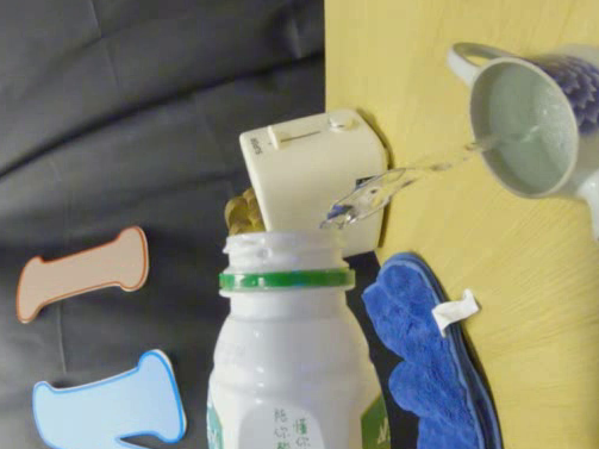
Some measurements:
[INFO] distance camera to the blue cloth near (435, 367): 0.331 m
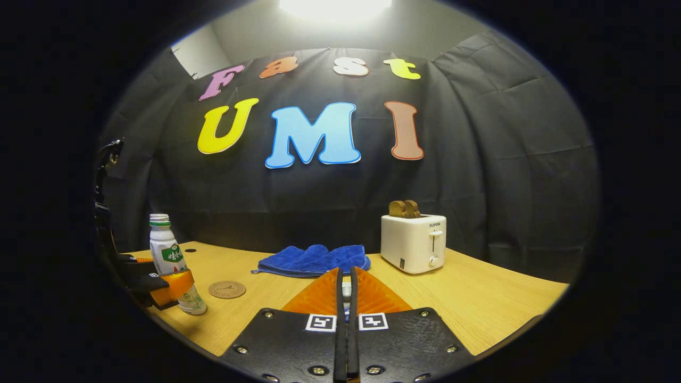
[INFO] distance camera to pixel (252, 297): 0.195 m
